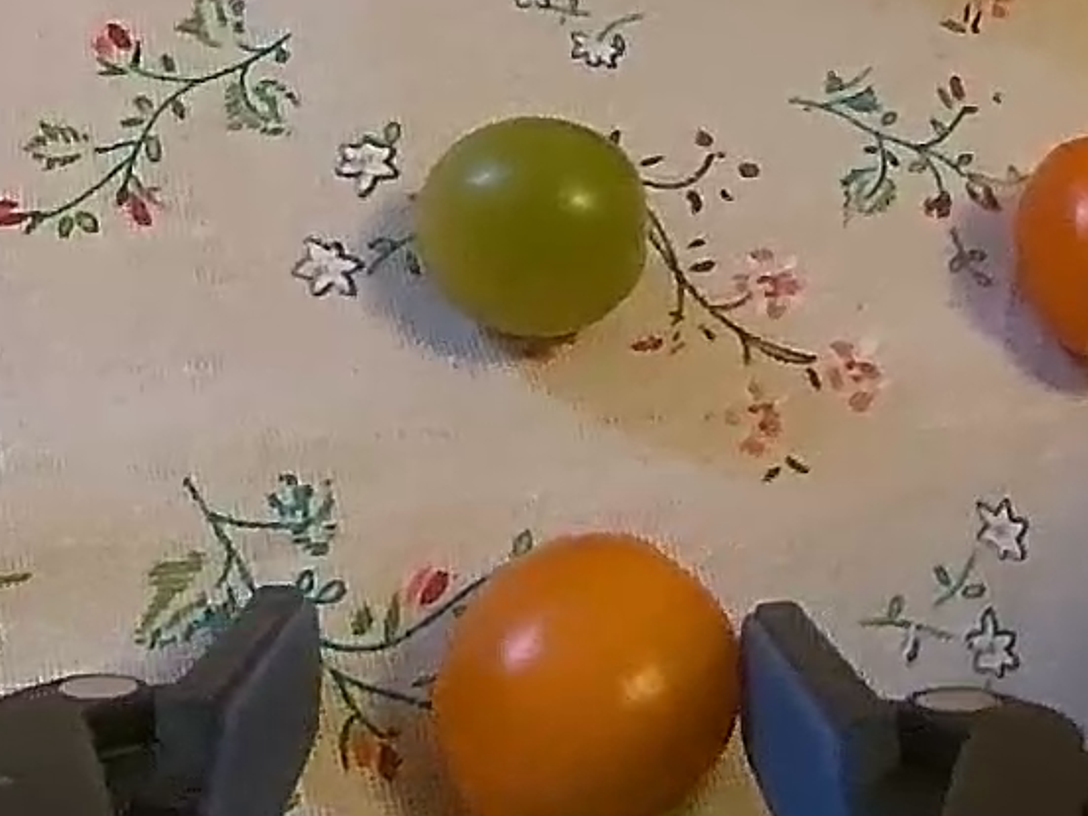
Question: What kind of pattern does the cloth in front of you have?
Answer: Flowers and leafy stems

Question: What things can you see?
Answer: Tomatoes, a cloth and gripper jaws

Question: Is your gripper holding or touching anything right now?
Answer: An orange tomato is between my gripper's jaws, and it looks to be touching or nearly touching the right one.

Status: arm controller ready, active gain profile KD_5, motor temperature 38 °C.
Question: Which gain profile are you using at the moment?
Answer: The active gain profile is KD_5.

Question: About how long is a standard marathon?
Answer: A standard marathon is about 42.2 kilometres long.

Question: need width of the green tomato at [533, 223]
Roughly is fine.
Answer: 1 inch

